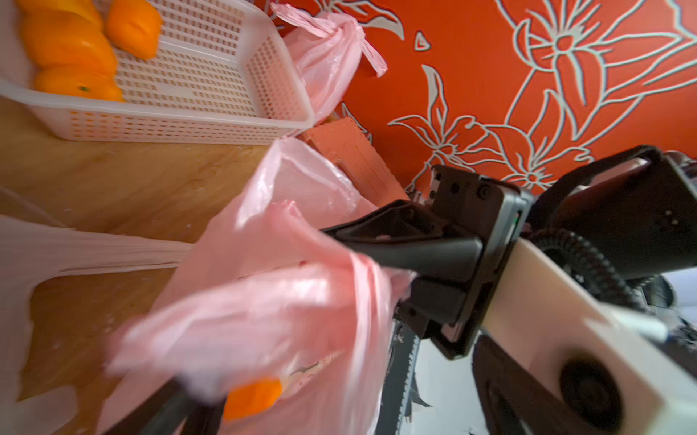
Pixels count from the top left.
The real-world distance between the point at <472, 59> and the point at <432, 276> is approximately 24.1 inches.
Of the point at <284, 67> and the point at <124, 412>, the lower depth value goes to the point at <124, 412>.
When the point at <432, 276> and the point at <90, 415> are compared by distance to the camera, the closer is the point at <432, 276>.
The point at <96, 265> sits 10.1 inches from the camera.
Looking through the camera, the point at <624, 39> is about 18.2 inches away.
